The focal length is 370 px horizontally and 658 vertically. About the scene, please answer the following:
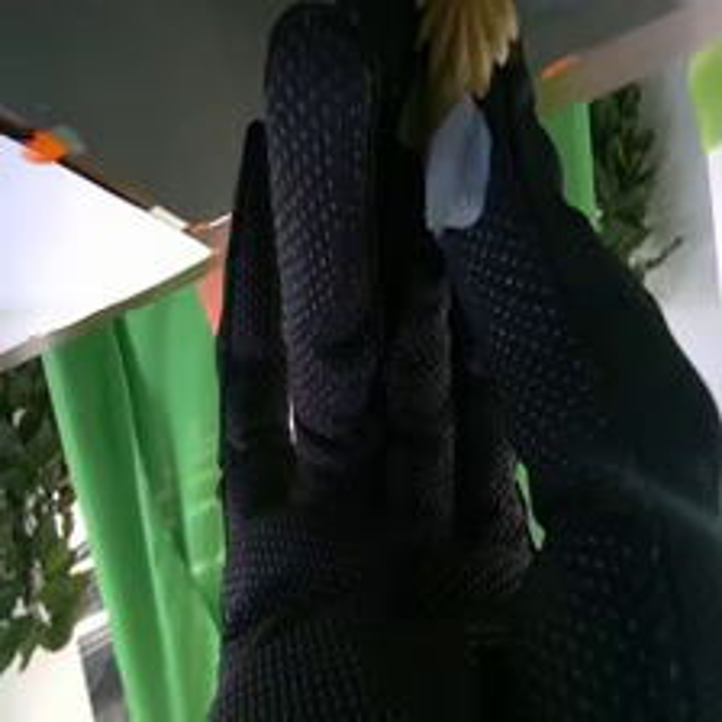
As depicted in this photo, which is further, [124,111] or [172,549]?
[172,549]

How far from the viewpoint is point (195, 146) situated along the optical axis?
0.527 ft

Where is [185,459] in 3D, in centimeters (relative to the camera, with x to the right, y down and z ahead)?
(-65.7, 20.8, 132.9)

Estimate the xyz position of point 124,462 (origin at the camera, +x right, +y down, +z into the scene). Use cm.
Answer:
(-90.3, 22.0, 135.7)

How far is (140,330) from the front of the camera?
132.2 cm

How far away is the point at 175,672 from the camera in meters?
1.415

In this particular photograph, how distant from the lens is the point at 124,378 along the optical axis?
137.3 centimetres

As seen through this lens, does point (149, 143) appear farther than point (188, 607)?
No

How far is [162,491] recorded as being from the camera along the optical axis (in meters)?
1.356

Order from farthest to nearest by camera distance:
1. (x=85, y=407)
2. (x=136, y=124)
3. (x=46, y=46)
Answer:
(x=85, y=407) → (x=136, y=124) → (x=46, y=46)

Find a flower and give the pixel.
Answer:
[468,40]

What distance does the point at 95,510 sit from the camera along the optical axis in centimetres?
132.0

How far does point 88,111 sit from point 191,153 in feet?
0.152

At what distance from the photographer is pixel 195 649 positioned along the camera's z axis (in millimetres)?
1412

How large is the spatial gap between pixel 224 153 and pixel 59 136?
0.064 metres

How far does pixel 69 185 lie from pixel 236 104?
7.3 centimetres

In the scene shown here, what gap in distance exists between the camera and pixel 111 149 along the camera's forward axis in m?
0.141

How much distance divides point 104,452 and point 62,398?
0.550 feet
